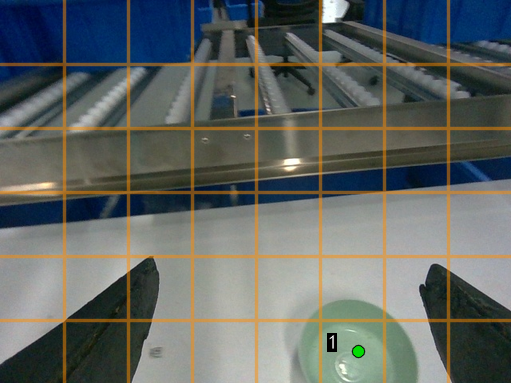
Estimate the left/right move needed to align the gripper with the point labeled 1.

Right by 10.0 cm

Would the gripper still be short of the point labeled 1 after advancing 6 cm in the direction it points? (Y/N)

Y

